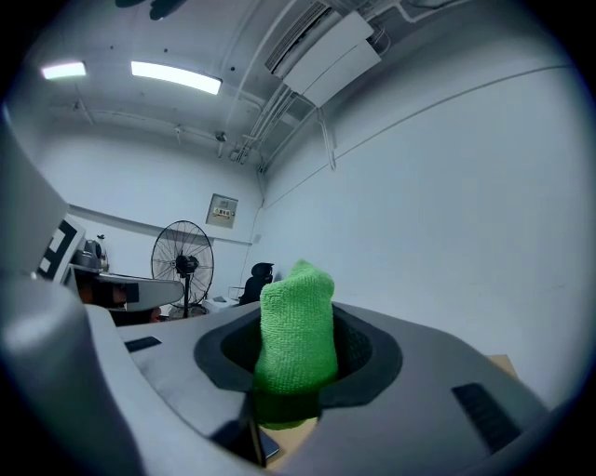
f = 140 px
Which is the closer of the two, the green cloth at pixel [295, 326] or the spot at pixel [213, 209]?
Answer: The nearer one is the green cloth at pixel [295, 326].
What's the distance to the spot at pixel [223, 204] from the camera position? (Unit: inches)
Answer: Its depth is about 89.7in.
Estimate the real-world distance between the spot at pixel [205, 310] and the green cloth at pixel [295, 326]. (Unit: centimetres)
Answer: Estimated: 244.2cm.
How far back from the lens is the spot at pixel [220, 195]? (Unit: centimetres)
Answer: The camera is 225.8cm from the spot at pixel [220, 195].
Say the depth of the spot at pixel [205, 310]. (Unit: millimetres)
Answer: The depth is 1734mm.
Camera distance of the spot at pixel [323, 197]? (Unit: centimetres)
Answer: I'd say 127.5cm.
